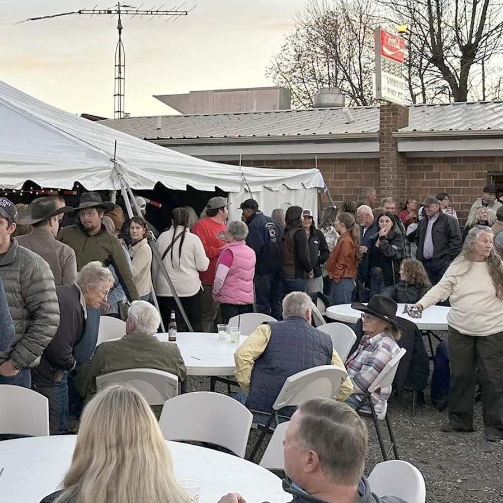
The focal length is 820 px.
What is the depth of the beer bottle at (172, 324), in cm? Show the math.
Edges: (172, 311), (172, 341)
True size: about 22.3 cm
Size in the image = 341 - 311 = 30 px
Distance = focal length * true size / size in the image = 820 * 22.3 / 30 = 609.5 cm
